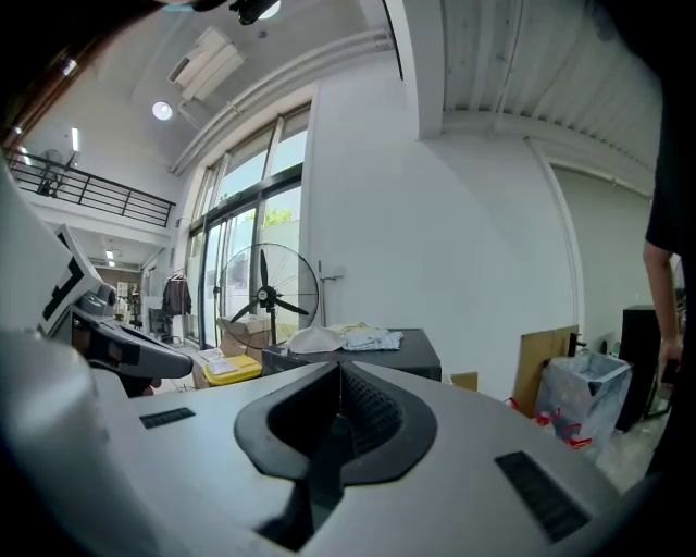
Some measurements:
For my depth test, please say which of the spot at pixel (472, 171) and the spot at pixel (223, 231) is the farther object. spot at pixel (223, 231)
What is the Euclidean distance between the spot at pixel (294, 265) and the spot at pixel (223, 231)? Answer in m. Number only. 1.903
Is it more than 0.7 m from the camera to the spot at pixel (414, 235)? Yes
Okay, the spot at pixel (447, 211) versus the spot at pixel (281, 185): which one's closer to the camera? spot at pixel (447, 211)
